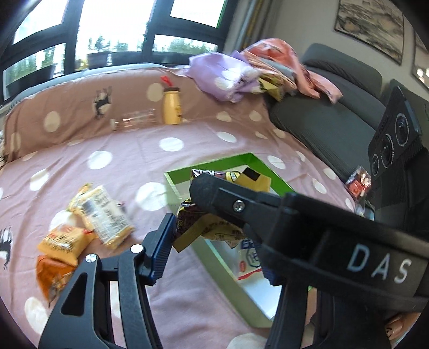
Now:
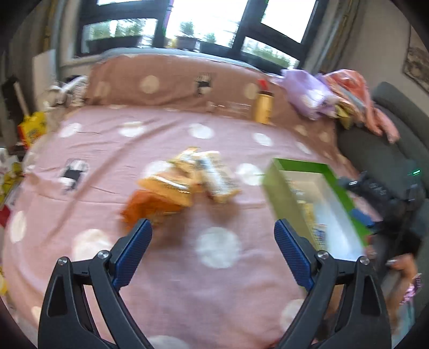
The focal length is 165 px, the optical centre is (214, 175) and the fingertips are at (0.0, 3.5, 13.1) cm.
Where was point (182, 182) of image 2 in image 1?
[68, 237]
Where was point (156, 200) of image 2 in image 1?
[49, 266]
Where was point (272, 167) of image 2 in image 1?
[168, 185]
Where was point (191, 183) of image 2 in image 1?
[80, 235]
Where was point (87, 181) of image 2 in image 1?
[14, 251]
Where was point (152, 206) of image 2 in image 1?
[51, 271]
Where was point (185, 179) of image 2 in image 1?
[74, 232]
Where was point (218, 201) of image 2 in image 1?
[111, 247]
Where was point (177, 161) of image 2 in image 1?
[71, 208]
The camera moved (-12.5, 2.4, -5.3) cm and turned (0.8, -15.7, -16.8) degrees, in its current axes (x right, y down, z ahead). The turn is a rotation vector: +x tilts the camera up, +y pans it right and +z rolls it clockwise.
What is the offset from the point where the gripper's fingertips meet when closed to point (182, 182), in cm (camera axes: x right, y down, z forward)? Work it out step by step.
In image 1: (68, 237)
Lens distortion: too large to triangulate
Estimated depth ≈ 25.8 cm
Right of the camera = (x - centre x) · depth / focal length = (182 - 214) · 25.8 / 165 = -5.0 cm
Down from the camera = (y - centre y) · depth / focal length = (182 - 175) · 25.8 / 165 = 1.1 cm
Offset = (right, down, depth) - fingertips = (-5.0, 1.1, 25.8) - (0.0, 3.5, 13.1) = (-5.0, -2.4, 12.7) cm
Would the fingertips close on that exact spot? no
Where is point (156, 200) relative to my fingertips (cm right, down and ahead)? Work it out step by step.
In image 1: (49, 266)
Lens distortion: too large to triangulate
Estimated depth ≈ 21.7 cm
Right of the camera ≈ -8.1 cm
Down from the camera ≈ 3.5 cm
Offset = (right, down, depth) - fingertips = (-8.1, 3.5, 21.7) - (0.0, 3.5, 13.1) = (-8.1, 0.0, 8.6) cm
Would the fingertips close on that exact spot? no
